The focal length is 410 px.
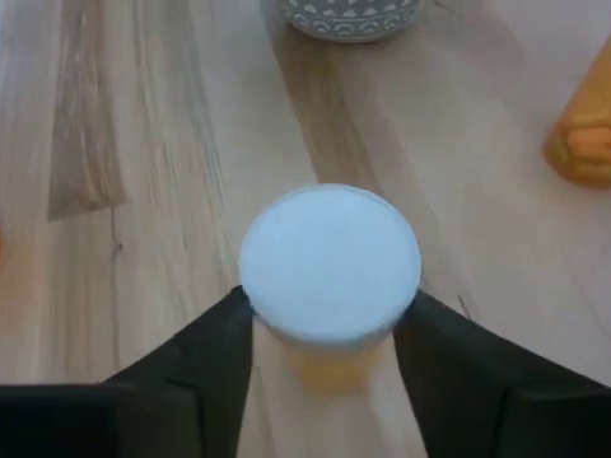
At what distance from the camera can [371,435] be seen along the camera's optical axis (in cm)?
14.2

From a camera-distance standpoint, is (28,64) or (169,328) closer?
(169,328)

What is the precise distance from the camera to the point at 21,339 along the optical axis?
0.543ft

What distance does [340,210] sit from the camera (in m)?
0.105

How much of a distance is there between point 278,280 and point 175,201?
0.379 feet

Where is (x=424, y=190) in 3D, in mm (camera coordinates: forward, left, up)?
(189, -53, 17)

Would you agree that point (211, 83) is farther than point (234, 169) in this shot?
Yes

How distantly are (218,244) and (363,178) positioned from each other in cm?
7.3

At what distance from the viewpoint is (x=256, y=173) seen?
0.653ft

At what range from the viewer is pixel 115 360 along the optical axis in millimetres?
159

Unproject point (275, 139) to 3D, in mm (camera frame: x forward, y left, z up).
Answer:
(209, 15, 45)

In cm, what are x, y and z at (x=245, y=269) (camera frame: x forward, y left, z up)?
(9.9, 1.5, -1.0)

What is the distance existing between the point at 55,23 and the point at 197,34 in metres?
0.107

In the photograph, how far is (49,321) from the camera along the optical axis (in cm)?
16.9

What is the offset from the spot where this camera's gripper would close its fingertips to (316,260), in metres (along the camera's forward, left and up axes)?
(-0.011, 0.002, 0.012)

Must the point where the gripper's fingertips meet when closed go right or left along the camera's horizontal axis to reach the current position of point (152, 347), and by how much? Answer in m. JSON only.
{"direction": "left", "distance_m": 0.066}

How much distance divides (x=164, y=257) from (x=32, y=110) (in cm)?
13.7

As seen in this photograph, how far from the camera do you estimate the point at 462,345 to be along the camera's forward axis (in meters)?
0.073

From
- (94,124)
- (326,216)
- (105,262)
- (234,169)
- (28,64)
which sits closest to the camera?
(326,216)

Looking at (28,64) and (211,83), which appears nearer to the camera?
(211,83)

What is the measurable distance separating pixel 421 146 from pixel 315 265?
12.6 centimetres

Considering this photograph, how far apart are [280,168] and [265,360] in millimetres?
91

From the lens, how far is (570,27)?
23.5cm

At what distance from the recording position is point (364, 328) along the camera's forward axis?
0.295 ft

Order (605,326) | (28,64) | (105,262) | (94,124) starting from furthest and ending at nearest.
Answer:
(28,64) > (94,124) > (105,262) > (605,326)

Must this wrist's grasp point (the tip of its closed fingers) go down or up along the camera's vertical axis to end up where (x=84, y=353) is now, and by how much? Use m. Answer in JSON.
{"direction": "down", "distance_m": 0.031}

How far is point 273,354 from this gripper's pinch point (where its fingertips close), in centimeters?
5.9
